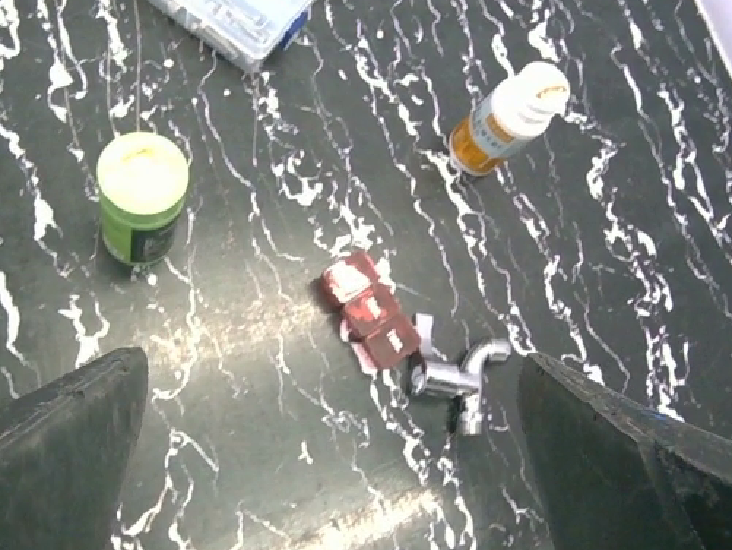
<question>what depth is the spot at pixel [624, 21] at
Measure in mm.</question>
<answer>682 mm</answer>
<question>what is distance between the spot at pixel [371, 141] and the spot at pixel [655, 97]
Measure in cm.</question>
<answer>33.2 cm</answer>
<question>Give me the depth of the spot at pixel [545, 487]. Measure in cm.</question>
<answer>13.4 cm</answer>
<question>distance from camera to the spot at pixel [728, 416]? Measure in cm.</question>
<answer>59.3 cm</answer>
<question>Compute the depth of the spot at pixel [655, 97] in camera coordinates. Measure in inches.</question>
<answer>26.3 in</answer>
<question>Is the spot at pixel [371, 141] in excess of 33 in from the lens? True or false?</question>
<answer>false</answer>
